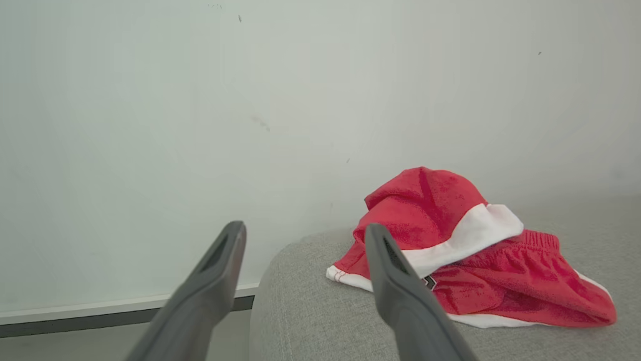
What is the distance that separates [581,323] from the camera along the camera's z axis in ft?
0.682

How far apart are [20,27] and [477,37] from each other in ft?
2.354

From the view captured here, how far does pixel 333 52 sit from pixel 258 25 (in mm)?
126

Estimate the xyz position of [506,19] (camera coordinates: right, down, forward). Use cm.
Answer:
(32.4, -28.2, 56.1)

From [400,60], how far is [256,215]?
38.8 cm

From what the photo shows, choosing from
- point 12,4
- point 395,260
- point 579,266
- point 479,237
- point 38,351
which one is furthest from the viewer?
point 38,351

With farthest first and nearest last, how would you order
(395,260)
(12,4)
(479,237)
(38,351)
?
(38,351), (12,4), (479,237), (395,260)

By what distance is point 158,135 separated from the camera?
1.680 feet

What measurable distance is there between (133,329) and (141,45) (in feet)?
1.867

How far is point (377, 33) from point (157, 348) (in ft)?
1.833

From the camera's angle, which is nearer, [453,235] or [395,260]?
[395,260]

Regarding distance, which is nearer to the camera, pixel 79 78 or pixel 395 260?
pixel 395 260

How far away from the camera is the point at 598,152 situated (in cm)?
71.5

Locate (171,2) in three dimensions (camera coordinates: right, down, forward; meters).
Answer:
(-0.217, -0.257, 0.452)

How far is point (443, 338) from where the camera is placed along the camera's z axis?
0.064 meters

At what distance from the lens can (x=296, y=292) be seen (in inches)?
11.57

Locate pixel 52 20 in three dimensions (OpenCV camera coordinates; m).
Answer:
(-0.382, -0.230, 0.425)

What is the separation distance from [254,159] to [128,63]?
0.788 feet

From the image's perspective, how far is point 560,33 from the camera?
1.934 ft

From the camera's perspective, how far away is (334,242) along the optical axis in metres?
0.360

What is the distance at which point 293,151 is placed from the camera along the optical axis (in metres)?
0.572

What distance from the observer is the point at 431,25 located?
54.0 cm

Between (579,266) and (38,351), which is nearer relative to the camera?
(579,266)
